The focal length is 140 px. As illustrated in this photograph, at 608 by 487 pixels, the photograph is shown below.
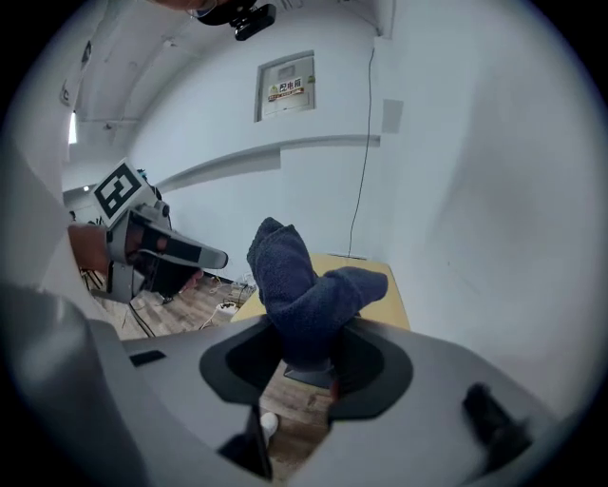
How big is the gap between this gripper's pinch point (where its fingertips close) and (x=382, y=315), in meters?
0.52

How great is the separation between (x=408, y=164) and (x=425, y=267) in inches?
18.70

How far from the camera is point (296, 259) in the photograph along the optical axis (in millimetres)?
106

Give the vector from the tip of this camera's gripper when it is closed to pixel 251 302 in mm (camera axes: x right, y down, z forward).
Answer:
(-206, 182, 415)

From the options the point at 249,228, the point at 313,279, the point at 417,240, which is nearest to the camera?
the point at 313,279

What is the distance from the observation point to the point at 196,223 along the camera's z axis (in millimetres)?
1666

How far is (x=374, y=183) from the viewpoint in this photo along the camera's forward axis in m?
0.82

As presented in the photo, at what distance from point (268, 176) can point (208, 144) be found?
72.0 centimetres

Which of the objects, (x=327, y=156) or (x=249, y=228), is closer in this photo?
(x=327, y=156)

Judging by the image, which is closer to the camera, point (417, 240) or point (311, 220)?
point (417, 240)

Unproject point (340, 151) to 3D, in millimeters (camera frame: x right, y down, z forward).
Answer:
(225, -588, 824)

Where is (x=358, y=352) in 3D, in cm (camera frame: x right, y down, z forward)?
(2.8, 5.8, 6.3)

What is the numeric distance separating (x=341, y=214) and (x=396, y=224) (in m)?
0.36

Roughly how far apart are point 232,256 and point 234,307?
61.8cm

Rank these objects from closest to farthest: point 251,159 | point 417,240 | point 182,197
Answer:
point 417,240 → point 251,159 → point 182,197

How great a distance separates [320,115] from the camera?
0.74 metres

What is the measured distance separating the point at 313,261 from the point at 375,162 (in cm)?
72.3

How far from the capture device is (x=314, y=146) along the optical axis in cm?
86.1

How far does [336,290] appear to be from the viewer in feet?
0.29

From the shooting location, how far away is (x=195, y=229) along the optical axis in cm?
172.1

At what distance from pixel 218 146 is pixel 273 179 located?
61.1cm

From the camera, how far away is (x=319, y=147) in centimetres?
85.7

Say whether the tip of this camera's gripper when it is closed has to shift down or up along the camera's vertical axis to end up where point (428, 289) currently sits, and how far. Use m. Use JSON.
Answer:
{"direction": "down", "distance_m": 0.090}

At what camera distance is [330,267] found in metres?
0.77

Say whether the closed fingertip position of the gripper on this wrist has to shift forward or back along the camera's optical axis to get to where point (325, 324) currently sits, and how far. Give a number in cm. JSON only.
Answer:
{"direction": "back", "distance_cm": 2.8}

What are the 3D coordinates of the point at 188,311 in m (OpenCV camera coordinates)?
(-1.350, 0.790, 1.299)

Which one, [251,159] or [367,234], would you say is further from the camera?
[251,159]
